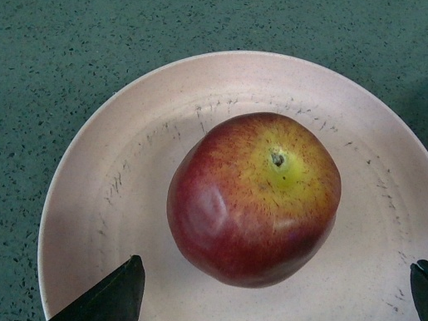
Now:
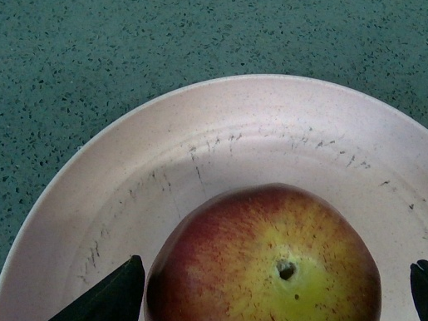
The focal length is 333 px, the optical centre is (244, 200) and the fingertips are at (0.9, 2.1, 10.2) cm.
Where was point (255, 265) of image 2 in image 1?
[257, 151]
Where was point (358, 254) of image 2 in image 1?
[325, 156]
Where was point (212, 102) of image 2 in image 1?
[216, 71]
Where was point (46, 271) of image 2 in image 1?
[81, 189]
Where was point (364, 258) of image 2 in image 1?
[329, 159]
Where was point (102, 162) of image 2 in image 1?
[128, 109]
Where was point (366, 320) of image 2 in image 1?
[329, 194]
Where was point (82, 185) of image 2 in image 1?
[112, 124]
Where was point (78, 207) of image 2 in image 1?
[108, 142]
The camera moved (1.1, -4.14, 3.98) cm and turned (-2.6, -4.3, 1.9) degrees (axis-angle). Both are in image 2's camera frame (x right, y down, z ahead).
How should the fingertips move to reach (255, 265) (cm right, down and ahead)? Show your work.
Match in image 1: (257, 151)
Lens distortion: small
With the camera's turn undone = (257, 151) rotated by (2.6, 4.3, -1.9) degrees = (280, 134)
Disparity in y = 134 - 265 = -131 px
Pixels from centre = 134 - 200 = -66 px
Depth = (focal length * move down - pixels from centre * move ahead) / disparity = (333 * (-4.14) - (-66) * 3.98) / (-131) = (-1378.62 - (-262.68)) / (-131) = -1115.94 / (-131) = 8.5 cm
Right of the camera = (x - centre x) * depth / focal length = (255 - 244) * 8.5 / 333 = 0.3 cm
Down from the camera = (y - centre y) * depth / focal length = (265 - 200) * 8.5 / 333 = 1.7 cm
Offset = (right, down, depth) - fingertips = (0.3, 1.7, 8.5) - (0.9, 2.1, 10.2) = (-0.6, -0.4, -1.7) cm
If I closed now, would that point be between the fingertips? maybe
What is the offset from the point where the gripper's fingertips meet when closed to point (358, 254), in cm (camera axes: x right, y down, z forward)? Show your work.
Match in image 1: (325, 156)
Lens distortion: small
With the camera's turn undone = (325, 156) rotated by (2.6, 4.3, -1.9) degrees = (351, 136)
Disparity in y = 136 - 254 = -118 px
Pixels from centre = 136 - 200 = -64 px
Depth = (focal length * move down - pixels from centre * move ahead) / disparity = (333 * (-4.14) - (-64) * 3.98) / (-118) = (-1378.62 - (-254.72)) / (-118) = -1123.9 / (-118) = 9.5 cm
Right of the camera = (x - centre x) * depth / focal length = (358 - 244) * 9.5 / 333 = 3.3 cm
Down from the camera = (y - centre y) * depth / focal length = (254 - 200) * 9.5 / 333 = 1.5 cm
Offset = (right, down, depth) - fingertips = (3.3, 1.5, 9.5) - (0.9, 2.1, 10.2) = (2.4, -0.6, -0.7) cm
If I closed now, would that point be between the fingertips? maybe
